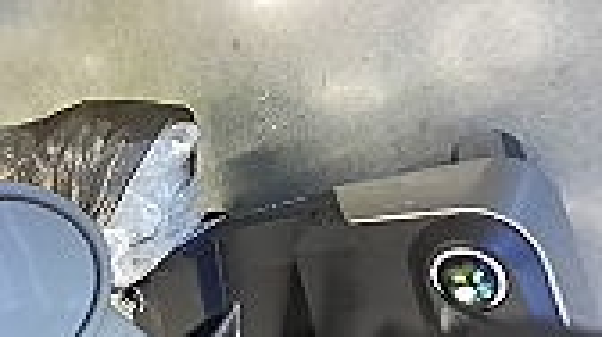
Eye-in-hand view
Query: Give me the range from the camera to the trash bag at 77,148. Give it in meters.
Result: The depth is 0.428 metres.
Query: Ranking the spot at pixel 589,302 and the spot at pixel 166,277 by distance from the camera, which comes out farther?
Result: The spot at pixel 166,277 is farther.
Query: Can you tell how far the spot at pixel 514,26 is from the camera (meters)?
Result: About 0.433 metres.
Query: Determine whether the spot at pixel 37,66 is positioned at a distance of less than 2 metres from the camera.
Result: Yes.
